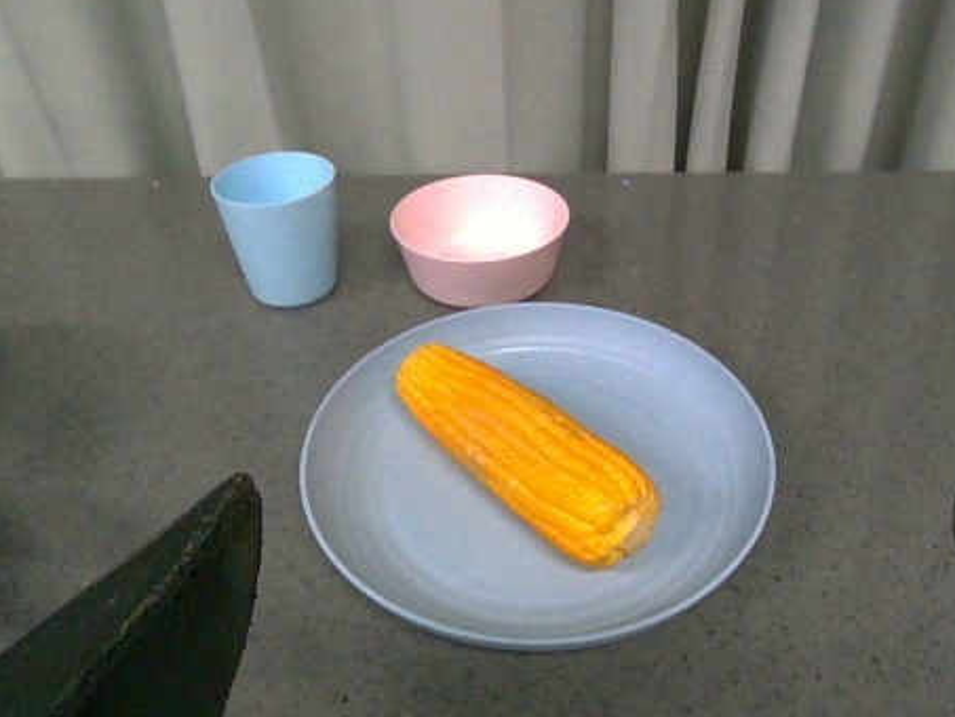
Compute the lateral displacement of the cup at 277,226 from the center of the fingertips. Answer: left 16.5 centimeters
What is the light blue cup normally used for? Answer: Holding and drinking beverages.
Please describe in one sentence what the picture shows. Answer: The picture shows a yellow ear of corn on a light blue-grey plate, with a light blue cup and a pink bowl behind it on a dark grey surface in front of a pale curtain.
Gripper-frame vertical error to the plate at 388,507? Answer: down 20.8 centimeters
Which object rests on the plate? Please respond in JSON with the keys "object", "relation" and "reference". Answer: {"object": "ear of corn", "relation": "on", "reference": "plate"}
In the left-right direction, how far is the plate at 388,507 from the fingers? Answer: left 7.7 centimeters
